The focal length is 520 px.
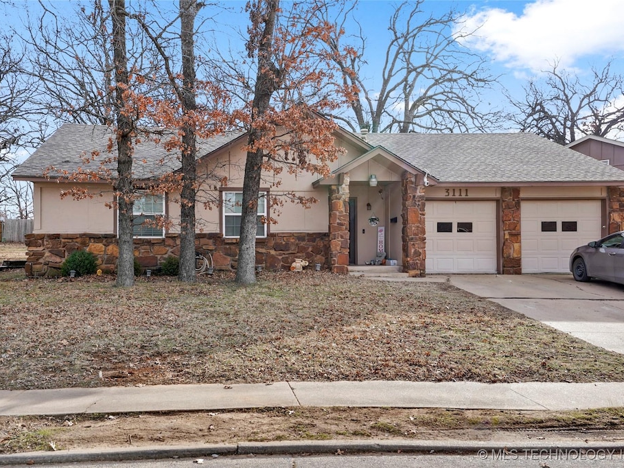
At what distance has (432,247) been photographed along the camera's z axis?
1570 centimetres

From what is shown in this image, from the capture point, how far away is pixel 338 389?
5.64 meters

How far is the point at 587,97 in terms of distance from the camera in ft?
108

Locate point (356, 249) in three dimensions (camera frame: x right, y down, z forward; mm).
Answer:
(1433, 494, 16606)

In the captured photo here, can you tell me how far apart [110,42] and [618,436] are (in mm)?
12076

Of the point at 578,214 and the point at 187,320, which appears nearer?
the point at 187,320

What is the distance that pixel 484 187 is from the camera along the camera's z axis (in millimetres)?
15552

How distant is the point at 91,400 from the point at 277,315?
409 cm

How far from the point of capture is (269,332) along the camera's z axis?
7.88 metres

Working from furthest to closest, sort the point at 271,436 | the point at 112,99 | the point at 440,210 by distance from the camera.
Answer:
1. the point at 440,210
2. the point at 112,99
3. the point at 271,436

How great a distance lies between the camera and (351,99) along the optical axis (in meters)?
12.2

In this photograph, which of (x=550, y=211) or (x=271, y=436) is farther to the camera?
(x=550, y=211)

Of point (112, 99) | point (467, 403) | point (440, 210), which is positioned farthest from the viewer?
point (440, 210)

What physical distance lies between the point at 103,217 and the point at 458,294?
10137 millimetres

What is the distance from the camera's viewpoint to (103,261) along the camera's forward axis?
15092 mm

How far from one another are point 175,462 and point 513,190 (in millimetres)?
13770

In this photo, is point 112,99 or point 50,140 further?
point 50,140

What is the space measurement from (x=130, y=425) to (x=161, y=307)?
510 cm

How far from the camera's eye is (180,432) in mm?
4542

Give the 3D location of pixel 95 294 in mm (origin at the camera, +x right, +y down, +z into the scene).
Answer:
(-4597, 1274, 11160)

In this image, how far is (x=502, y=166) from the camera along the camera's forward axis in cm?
1607

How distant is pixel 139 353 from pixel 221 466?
3336 mm

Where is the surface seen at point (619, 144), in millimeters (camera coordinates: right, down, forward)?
(13817, -4025, 22957)
